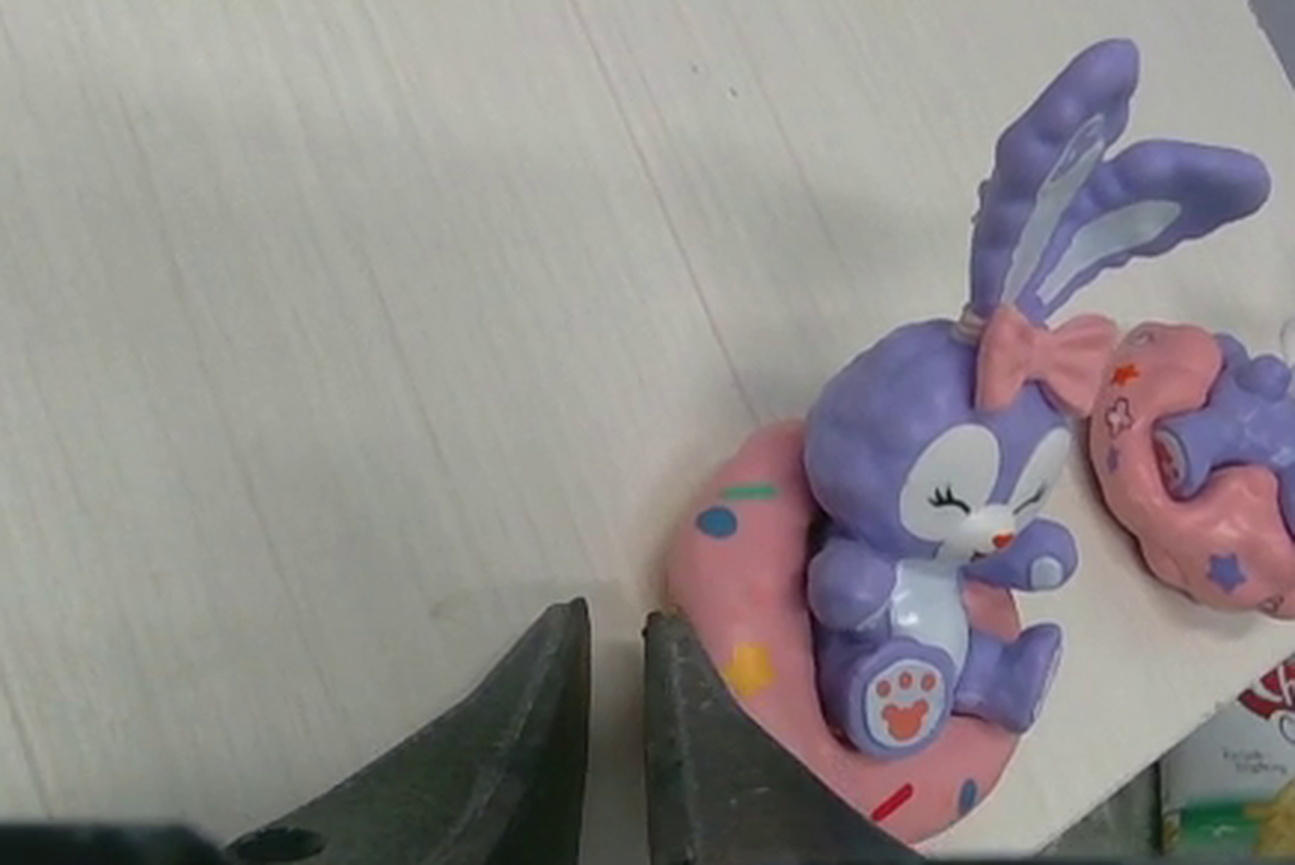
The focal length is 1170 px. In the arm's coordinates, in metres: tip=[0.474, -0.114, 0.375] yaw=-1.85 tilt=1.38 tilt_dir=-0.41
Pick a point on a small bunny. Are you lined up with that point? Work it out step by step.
Small bunny: at (940, 441)
Spot straight below the gripper: (582, 651)
Offset right in the image ≈ 0.023 m
Offset up in the image ≈ 0.018 m
Image right, in the arm's axes = (cos(yaw), sin(yaw)) = (cos(-1.85), sin(-1.85)) = (-0.276, -0.961)
Image up, in the arm's axes = (-sin(yaw), cos(yaw)) = (0.961, -0.276)
Move = offset right · image right + offset up · image up = 0.023 · (-0.276, -0.961) + 0.018 · (0.961, -0.276) = (0.011, -0.027) m
New position = tip + move = (0.474, -0.114) + (0.011, -0.027) = (0.485, -0.141) m
Length of the move = √(0.011² + (-0.027)²) = 0.029 m
Lined up (within 0.02 m)? 0.029 ≥ 0.02, so no
